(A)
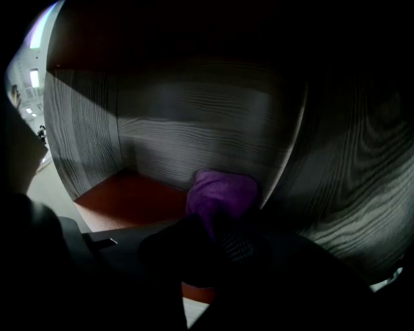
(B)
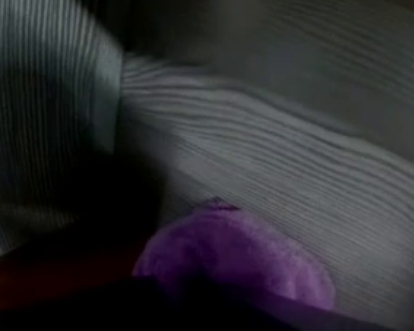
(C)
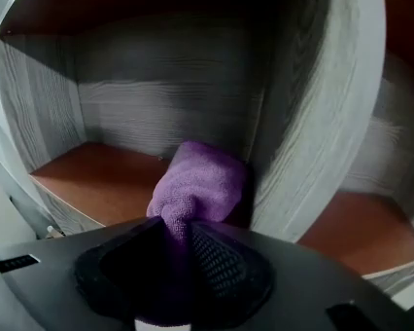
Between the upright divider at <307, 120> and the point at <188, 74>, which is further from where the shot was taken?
The point at <188, 74>.
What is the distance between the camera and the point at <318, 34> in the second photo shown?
0.075 m.
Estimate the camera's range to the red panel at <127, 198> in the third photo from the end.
0.127 m.
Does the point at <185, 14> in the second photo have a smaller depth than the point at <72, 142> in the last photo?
Yes.
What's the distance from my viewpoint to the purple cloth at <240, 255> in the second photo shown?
0.108 m.
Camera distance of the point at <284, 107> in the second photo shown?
0.089 m.
